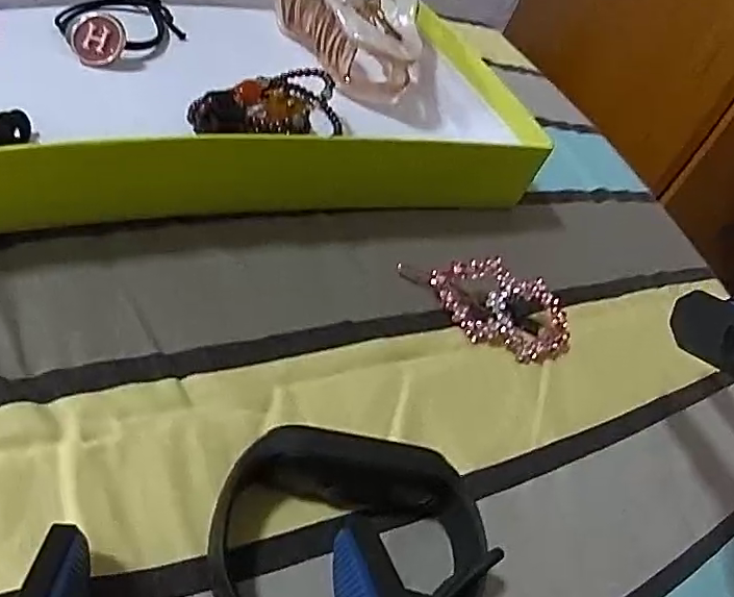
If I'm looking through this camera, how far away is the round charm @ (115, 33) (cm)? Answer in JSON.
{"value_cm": 20.8}
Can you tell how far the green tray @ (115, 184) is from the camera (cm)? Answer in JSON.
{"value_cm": 15.8}
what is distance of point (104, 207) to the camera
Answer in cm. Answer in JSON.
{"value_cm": 16.3}
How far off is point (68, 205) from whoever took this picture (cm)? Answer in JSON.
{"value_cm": 15.6}
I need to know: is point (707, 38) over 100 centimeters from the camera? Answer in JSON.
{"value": false}
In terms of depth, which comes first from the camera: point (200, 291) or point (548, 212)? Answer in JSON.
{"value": "point (200, 291)"}
